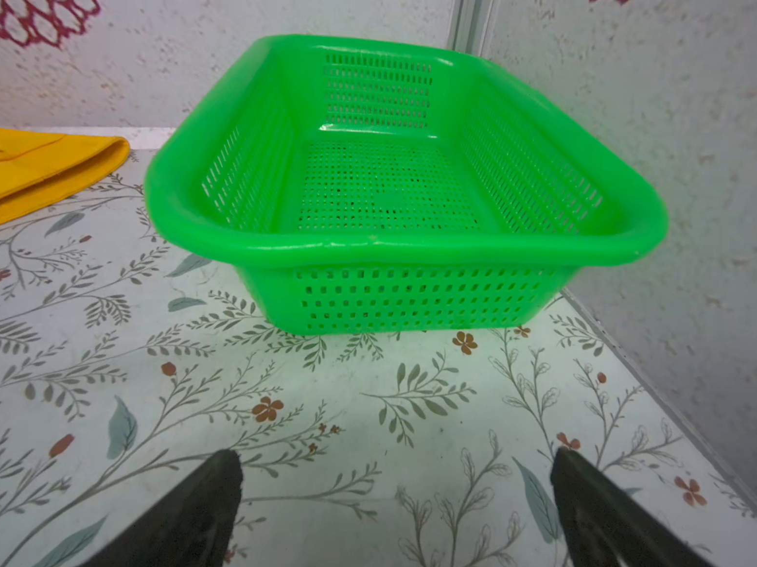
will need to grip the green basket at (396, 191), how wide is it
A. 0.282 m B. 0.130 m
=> A.
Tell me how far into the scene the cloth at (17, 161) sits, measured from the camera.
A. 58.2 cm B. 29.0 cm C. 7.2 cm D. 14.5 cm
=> B.
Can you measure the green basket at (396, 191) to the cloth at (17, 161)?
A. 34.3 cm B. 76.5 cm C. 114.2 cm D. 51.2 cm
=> A.
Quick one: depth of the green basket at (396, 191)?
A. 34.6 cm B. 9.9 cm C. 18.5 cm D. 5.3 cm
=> A.
